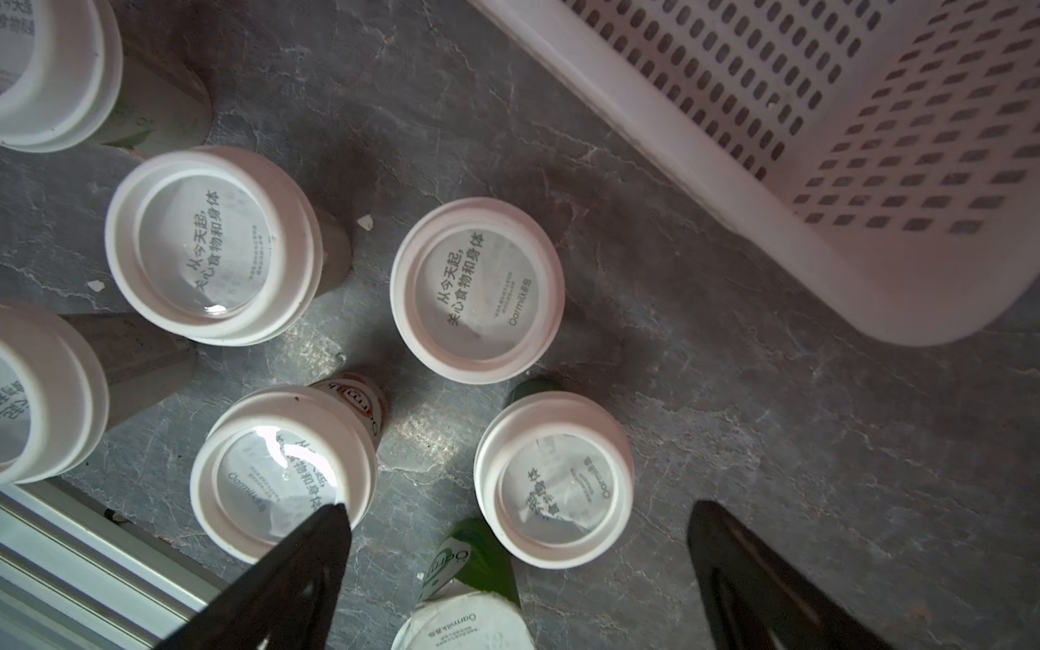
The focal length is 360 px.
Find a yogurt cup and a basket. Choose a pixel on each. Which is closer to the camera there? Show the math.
Yogurt cup: at (478, 272), depth ≈ 15.0 cm
Basket: at (843, 125), depth ≈ 19.8 cm
Compare the depths: 15.0 < 19.8
Closer: yogurt cup
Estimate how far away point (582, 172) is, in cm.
21.1
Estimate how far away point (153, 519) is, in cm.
23.0
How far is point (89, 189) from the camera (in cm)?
20.2
